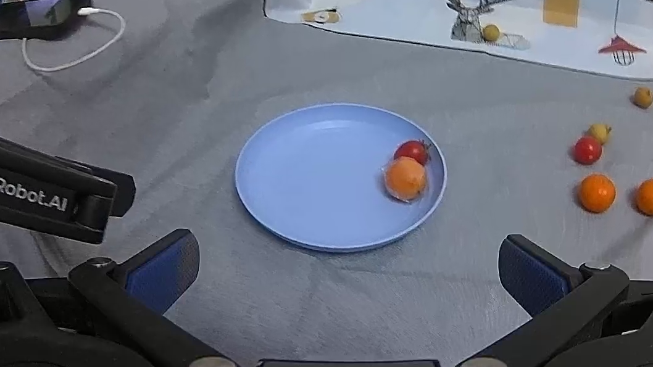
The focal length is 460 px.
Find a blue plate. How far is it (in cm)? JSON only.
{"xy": [310, 171], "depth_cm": 44.9}
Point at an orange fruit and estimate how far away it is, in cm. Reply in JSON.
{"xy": [595, 193], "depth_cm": 39.0}
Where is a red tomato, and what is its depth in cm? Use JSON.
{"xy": [413, 148], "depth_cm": 44.0}
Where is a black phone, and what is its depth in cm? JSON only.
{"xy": [46, 18], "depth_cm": 38.5}
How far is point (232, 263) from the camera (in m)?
0.36
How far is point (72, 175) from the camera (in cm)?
13.1
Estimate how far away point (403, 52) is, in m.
0.64
